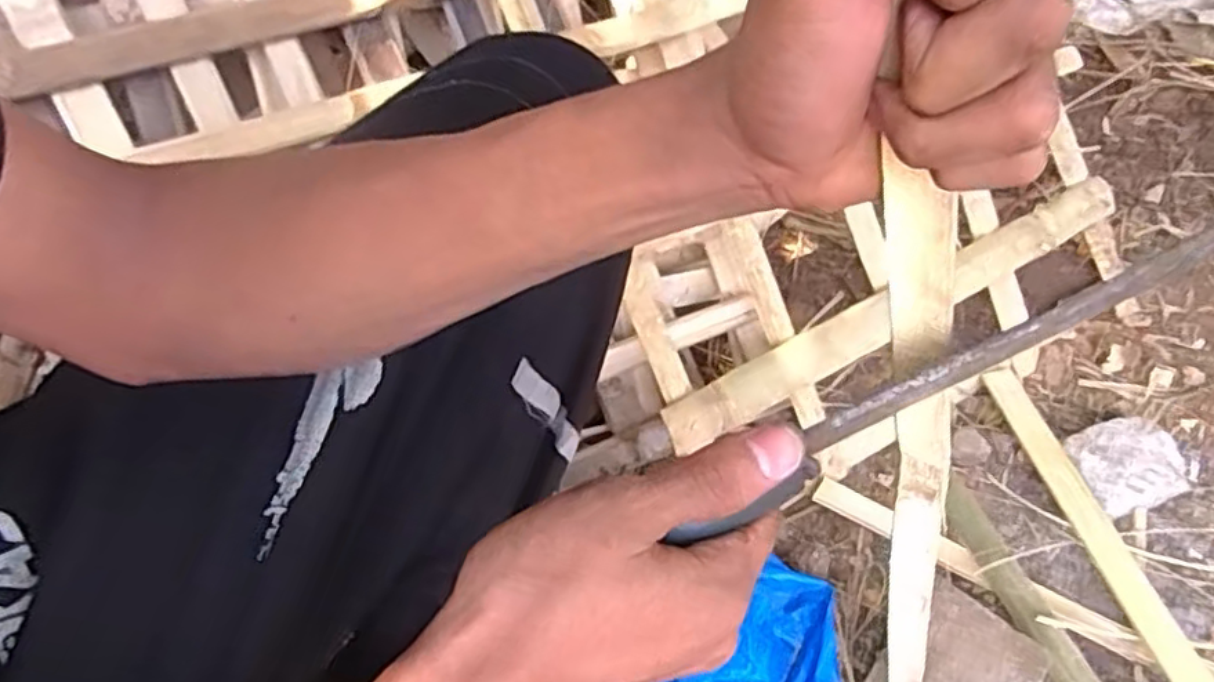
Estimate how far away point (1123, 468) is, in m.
0.688
